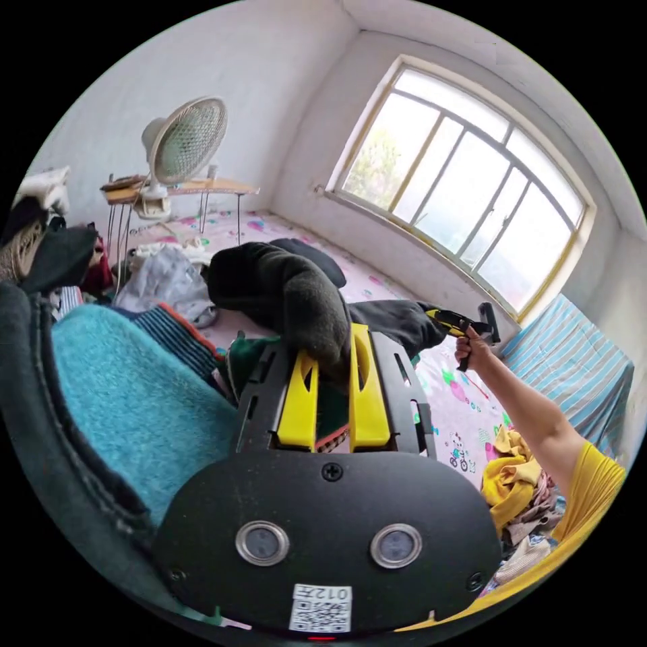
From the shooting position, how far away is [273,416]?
2.62 inches

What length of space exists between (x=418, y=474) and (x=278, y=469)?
1.67 inches

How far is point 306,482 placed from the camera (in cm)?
4.3

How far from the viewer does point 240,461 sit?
47 mm

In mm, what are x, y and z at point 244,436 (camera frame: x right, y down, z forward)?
(-30, 40, 60)

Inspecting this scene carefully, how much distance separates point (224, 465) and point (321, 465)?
0.101 feet

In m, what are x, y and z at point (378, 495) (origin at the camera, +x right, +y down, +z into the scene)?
(0.015, 0.047, 0.039)

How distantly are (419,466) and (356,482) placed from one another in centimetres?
2.1

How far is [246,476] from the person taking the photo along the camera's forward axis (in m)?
0.043

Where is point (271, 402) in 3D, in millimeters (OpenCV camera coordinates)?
(-22, 30, 72)

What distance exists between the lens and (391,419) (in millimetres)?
66

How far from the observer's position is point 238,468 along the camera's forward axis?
0.147 ft

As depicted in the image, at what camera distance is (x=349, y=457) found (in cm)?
5.0

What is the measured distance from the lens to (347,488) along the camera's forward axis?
0.042 m

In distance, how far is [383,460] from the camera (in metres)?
0.048
